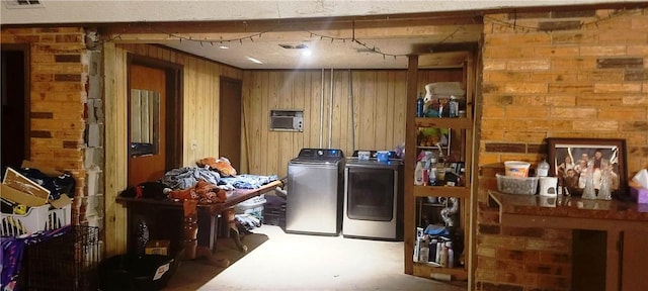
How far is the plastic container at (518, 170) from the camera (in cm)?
249.8
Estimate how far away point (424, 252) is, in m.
3.932
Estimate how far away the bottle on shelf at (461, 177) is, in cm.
377.3
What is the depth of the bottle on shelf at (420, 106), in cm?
385.4
